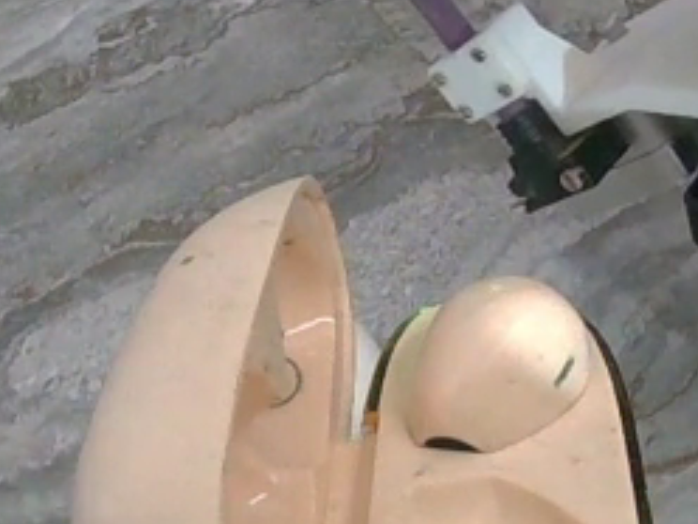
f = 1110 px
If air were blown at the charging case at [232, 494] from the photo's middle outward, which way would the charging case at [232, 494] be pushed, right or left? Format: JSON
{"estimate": "left"}
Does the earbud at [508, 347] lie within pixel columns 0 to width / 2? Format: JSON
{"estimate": "no"}
